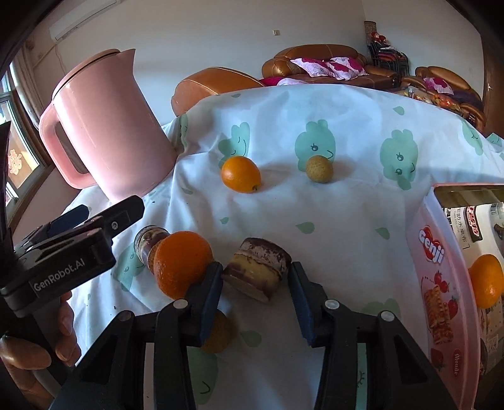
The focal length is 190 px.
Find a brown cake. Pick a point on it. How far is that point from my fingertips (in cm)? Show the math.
Where the fingertips would meet: at (255, 270), depth ≈ 12.9 cm
Brown cake: at (256, 269), depth ≈ 10.4 cm
Ahead = object depth - fingertip depth = 10.4 - 12.9 = -2.5 cm
Right of the fingertips ≈ 0.0 cm
Down from the fingertips ≈ -0.8 cm
Distance = sqrt(ahead^2 + right^2 + down^2) = sqrt((-2.5)^2 + 0.0^2 + (-0.8)^2) = 2.6 cm
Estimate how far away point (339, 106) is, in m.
0.17
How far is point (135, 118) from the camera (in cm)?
19.3
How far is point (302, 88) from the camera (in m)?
0.19
